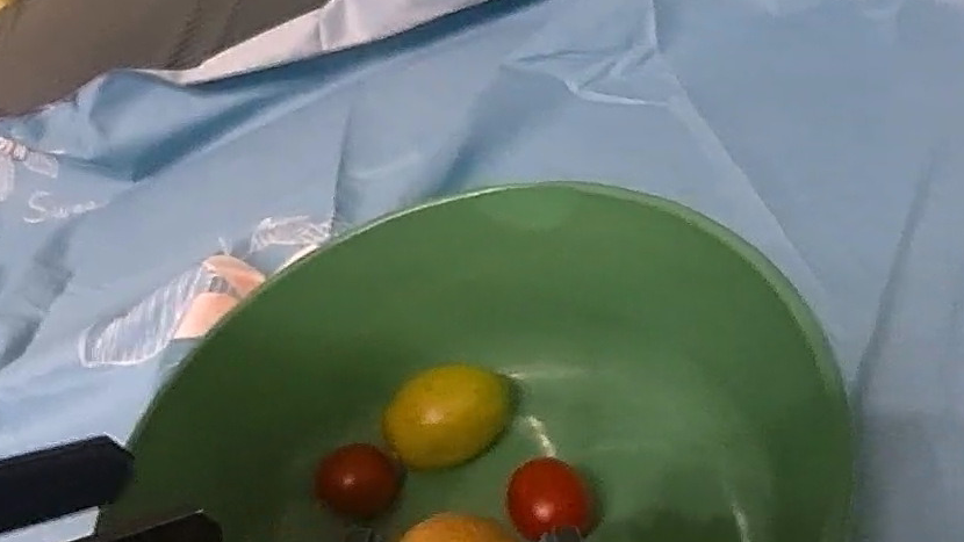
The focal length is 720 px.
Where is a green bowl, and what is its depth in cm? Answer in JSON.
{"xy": [666, 361], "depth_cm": 22.4}
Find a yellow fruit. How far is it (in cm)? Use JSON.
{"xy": [446, 413], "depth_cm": 24.3}
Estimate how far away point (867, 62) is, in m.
0.363
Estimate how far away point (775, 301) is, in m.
0.163
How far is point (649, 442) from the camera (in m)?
0.228
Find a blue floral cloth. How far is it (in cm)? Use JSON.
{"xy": [918, 42], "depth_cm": 35.9}
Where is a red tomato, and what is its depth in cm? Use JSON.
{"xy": [549, 498], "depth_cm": 21.3}
